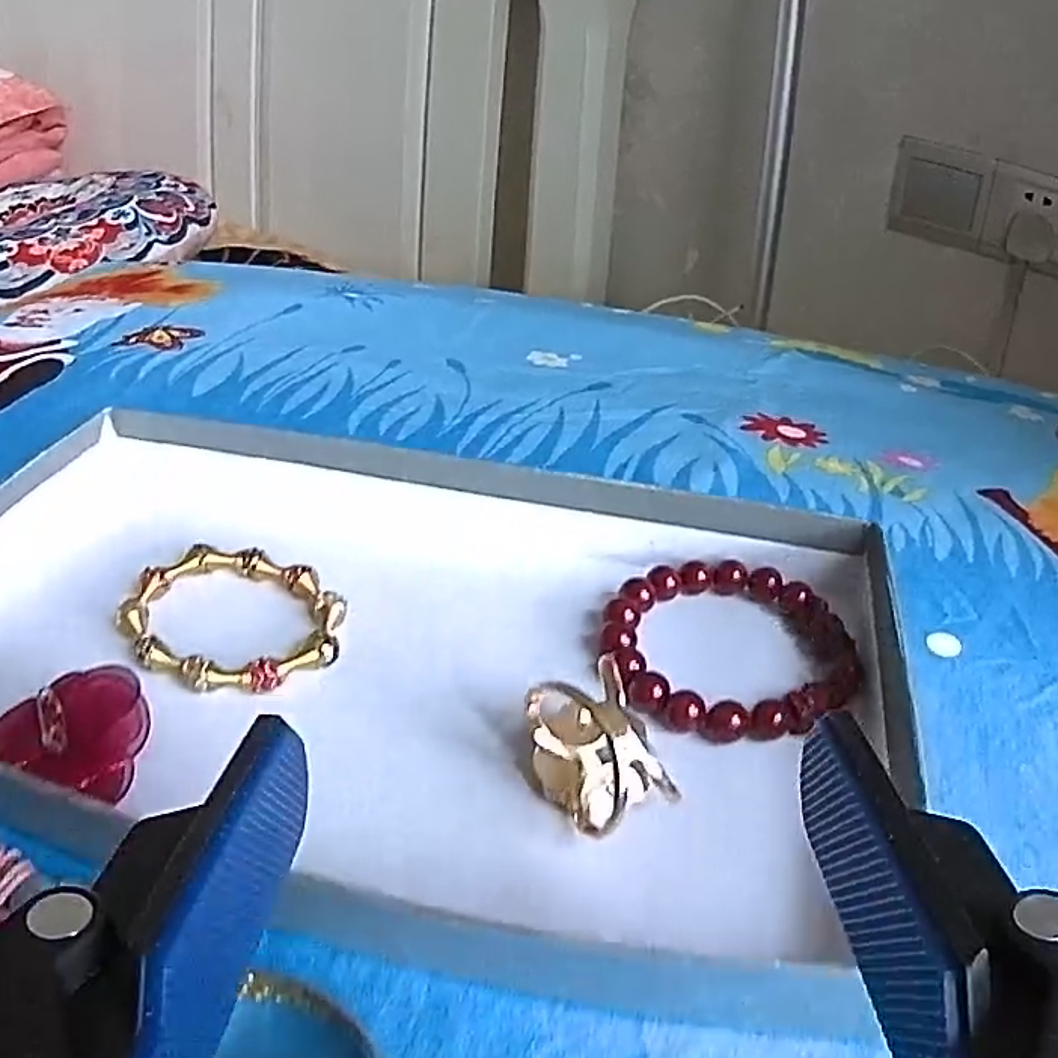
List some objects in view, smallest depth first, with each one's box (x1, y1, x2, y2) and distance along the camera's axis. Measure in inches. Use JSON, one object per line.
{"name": "gold hair claw clip", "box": [526, 656, 681, 838], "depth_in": 8.7}
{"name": "gold bangle", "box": [115, 543, 347, 695], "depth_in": 10.8}
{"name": "dark red bead bracelet", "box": [598, 559, 864, 743], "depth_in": 10.9}

